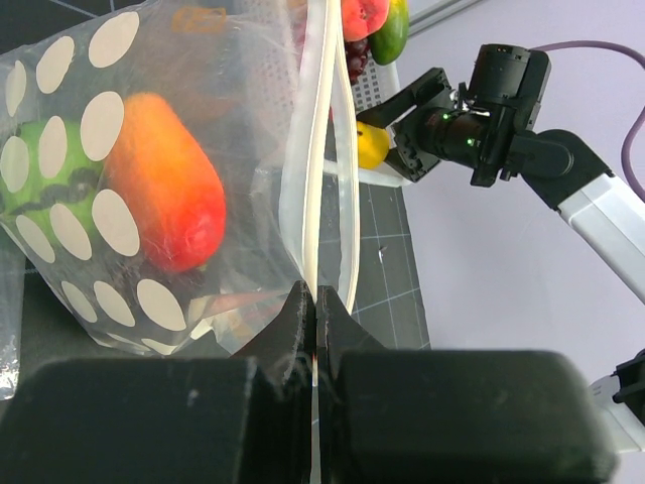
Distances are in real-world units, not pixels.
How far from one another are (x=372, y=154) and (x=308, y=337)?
16.23 inches

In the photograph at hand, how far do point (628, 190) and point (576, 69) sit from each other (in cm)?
43.3

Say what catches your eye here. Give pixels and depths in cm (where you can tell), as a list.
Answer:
- white zipper strip (314, 151): 11.7 cm
- fruit (166, 192)

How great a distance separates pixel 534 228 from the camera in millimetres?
710

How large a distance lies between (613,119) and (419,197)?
0.345 m

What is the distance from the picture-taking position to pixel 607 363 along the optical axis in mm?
660

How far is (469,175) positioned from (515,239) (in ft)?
0.489

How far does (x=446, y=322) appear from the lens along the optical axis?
0.814 meters

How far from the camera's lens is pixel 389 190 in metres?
0.753

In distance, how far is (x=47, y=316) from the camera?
0.898 feet

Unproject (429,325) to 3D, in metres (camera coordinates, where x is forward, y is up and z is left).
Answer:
(0.802, -0.164, -0.216)

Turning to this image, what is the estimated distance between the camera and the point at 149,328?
0.219m

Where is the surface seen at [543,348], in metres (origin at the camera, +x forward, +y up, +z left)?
(0.715, -0.190, -0.401)

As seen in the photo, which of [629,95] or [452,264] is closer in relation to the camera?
[629,95]

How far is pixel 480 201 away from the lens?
76.2cm

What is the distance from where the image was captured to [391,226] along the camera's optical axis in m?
0.735

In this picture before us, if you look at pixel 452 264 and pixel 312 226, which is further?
pixel 452 264

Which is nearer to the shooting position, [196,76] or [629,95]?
[196,76]
